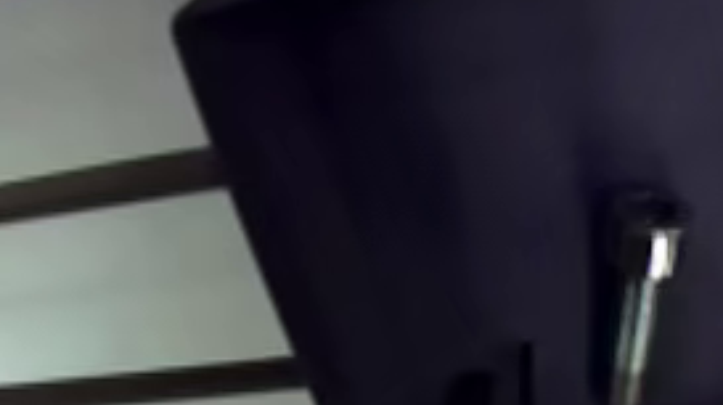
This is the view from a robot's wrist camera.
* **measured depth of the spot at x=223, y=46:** 15.9 centimeters
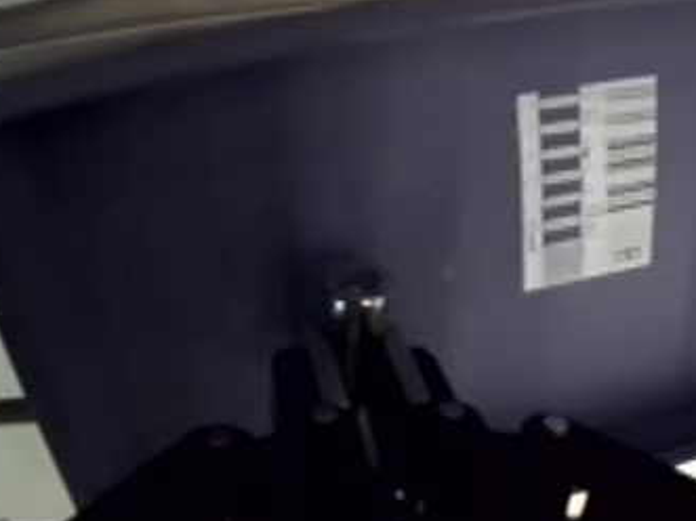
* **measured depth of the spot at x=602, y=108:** 17.6 centimeters
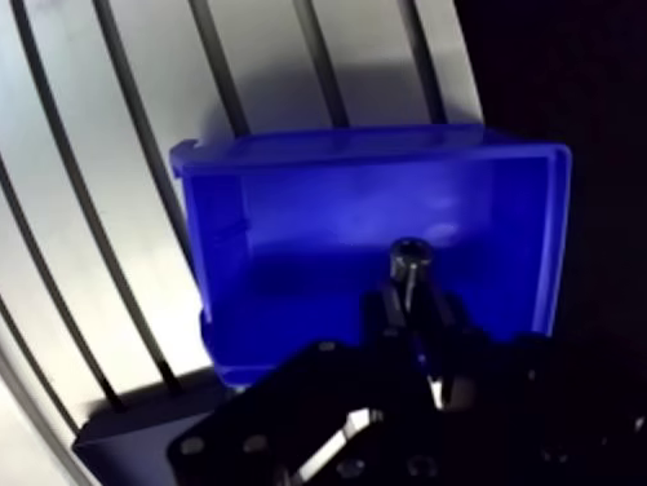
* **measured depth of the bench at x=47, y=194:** 25.8 centimeters
